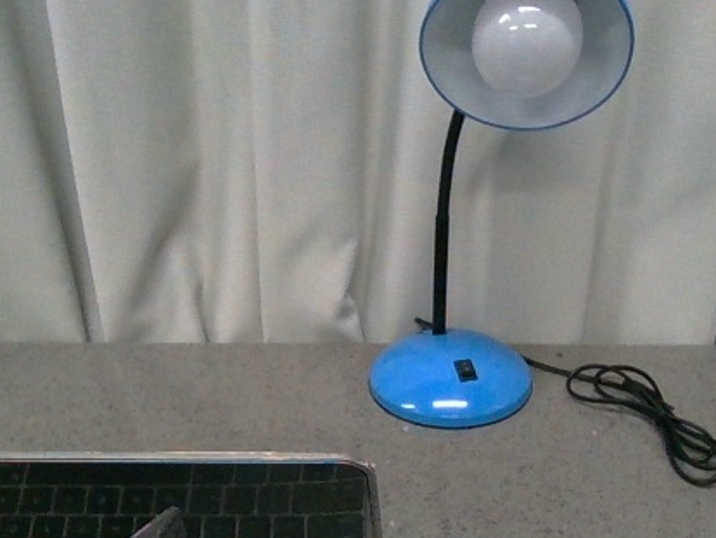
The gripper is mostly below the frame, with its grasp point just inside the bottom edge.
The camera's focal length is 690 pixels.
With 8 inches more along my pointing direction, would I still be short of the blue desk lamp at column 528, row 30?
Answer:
Yes
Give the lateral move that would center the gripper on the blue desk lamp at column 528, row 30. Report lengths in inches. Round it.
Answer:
right 2
